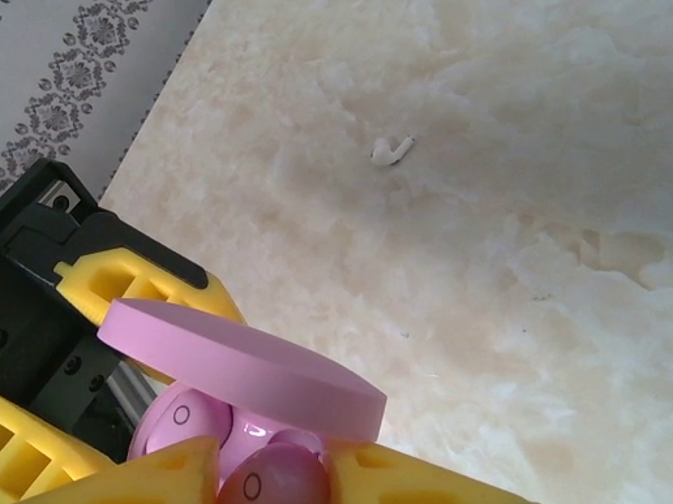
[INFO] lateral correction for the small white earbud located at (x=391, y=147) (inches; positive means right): 3.6
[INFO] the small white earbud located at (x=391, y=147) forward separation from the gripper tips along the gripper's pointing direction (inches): 12.5
